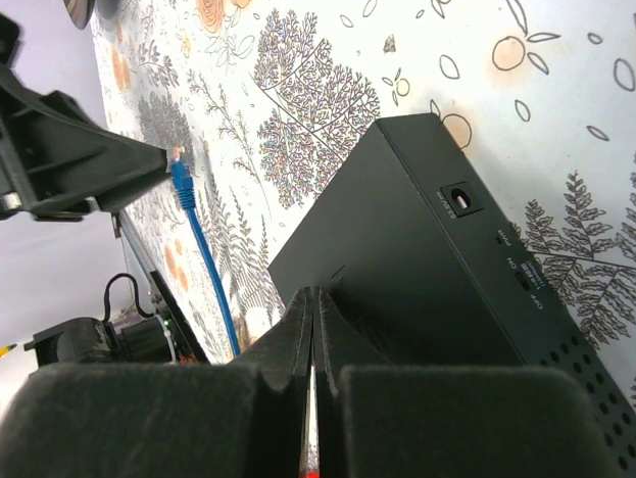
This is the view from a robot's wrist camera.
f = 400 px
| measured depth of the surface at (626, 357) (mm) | 94 |
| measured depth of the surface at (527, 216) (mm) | 106 |
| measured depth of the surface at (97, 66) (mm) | 550 |
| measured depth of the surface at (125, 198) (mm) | 297 |
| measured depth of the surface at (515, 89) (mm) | 100 |
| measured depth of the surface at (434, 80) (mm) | 119 |
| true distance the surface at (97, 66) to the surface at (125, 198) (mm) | 364 |
